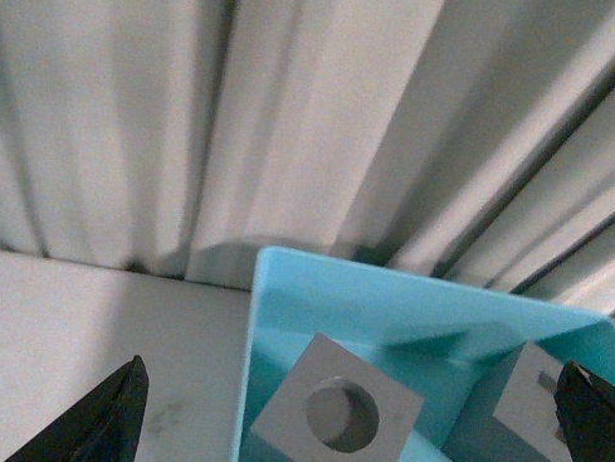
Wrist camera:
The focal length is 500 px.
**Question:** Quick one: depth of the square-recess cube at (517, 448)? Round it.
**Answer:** The camera is 36 centimeters from the square-recess cube at (517, 448).

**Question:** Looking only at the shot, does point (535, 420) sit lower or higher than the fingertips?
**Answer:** Point (535, 420) is lower in the shot.

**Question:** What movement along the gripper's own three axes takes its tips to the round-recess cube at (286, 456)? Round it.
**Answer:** The fingertips need to go 1 centimeter to the left, 18 centimeters down and 12 centimeters forward.

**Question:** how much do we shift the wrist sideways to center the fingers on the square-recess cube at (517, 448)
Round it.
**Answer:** For the square-recess cube at (517, 448): 15 centimeters to the right.

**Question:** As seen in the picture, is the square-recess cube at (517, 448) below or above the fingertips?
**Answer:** In the picture, the square-recess cube at (517, 448) is below the fingertips.

